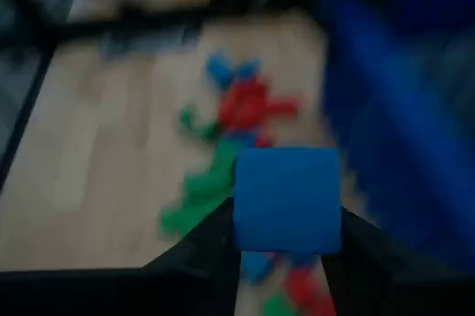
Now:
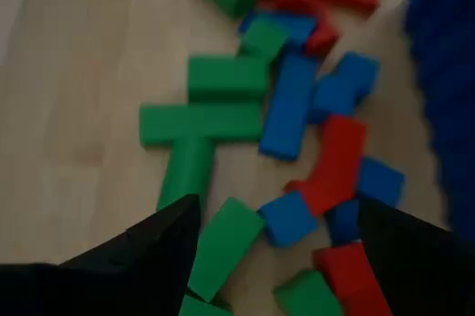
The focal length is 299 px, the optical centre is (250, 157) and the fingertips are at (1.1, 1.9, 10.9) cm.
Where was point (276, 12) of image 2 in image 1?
[234, 131]
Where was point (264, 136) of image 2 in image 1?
[233, 211]
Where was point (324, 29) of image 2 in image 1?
[264, 136]
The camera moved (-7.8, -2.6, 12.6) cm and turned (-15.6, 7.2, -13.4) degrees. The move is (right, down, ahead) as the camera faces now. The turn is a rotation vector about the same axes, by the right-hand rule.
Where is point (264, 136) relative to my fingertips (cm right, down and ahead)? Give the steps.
In image 1: (233, 211)
Lens distortion: small
Corrected for the turn = (233, 211) rotated by (15.6, -7.2, 13.4) degrees = (193, 120)
Shift in x = 193 − 264 = -71 px
Pixels from centre = 193 − 250 = -57 px
Depth = (focal length × move right − pixels from centre × move ahead) ÷ shift = (299 × (-7.8) − (-57) × 12.6) ÷ (-71) = (-2332.2 − (-718.2)) ÷ (-71) = -1614 ÷ (-71) = 22.7 cm
Right of the camera = (x − centre x) × depth ÷ focal length = (264 − 250) × 22.7 ÷ 299 = 1.1 cm
Down from the camera = (y − centre y) × depth ÷ focal length = (136 − 157) × 22.7 ÷ 299 = -1.6 cm
From the fingertips = (right, down, depth) − fingertips = (1.1, -1.6, 22.7) − (1.1, 1.9, 10.9) = (0.0, -3.5, 11.8) cm
Would closing now pinch that exact spot? no
